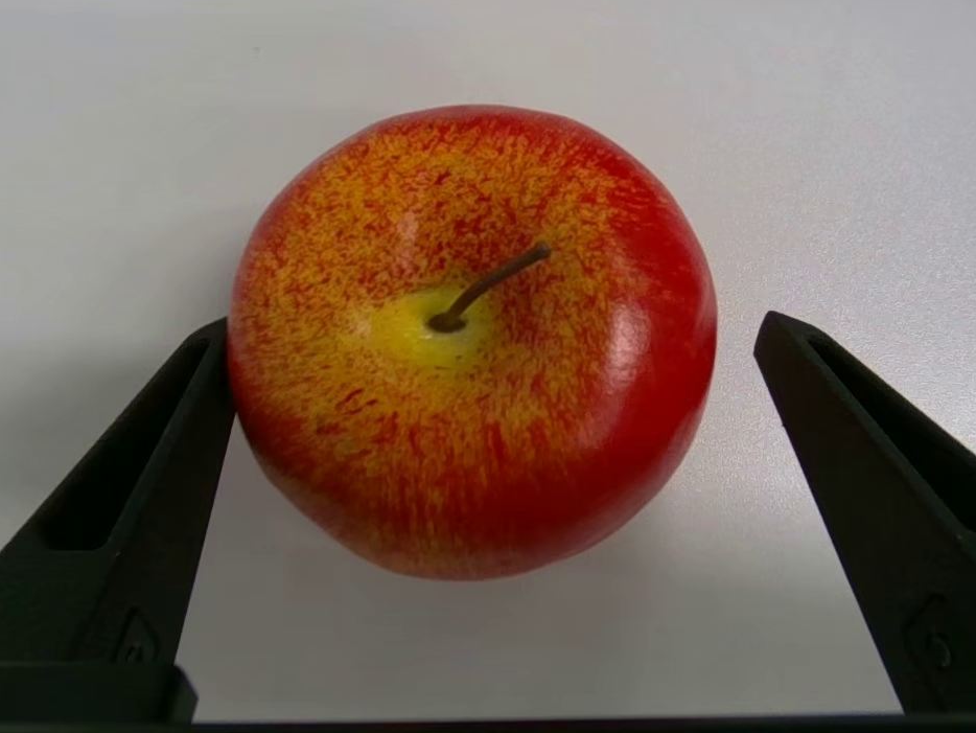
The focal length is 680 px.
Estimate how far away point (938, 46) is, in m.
0.164
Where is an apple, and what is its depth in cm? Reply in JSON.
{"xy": [471, 321], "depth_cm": 9.4}
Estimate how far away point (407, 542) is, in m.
0.096
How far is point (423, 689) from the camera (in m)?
0.153
